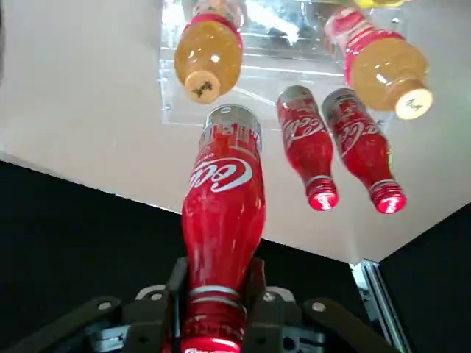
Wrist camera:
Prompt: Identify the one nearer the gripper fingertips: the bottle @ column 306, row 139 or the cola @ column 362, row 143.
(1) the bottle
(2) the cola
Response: 1

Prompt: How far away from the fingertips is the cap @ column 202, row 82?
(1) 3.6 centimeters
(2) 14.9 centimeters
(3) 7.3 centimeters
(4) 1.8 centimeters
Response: 2

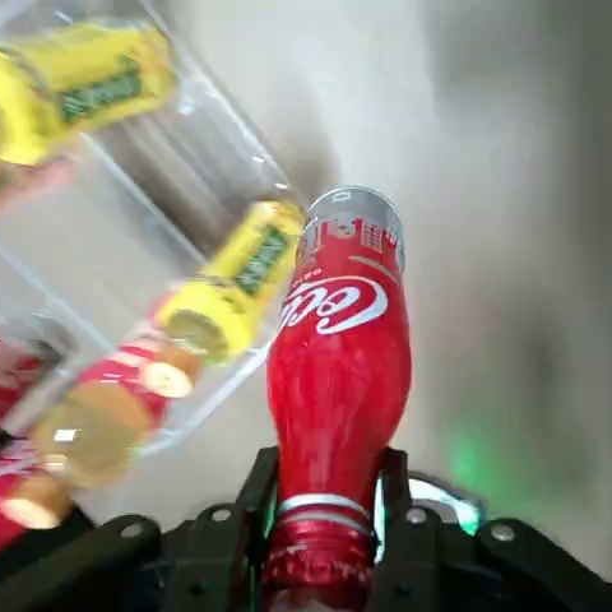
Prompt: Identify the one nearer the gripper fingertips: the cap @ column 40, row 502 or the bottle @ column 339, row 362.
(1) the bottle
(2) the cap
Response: 1

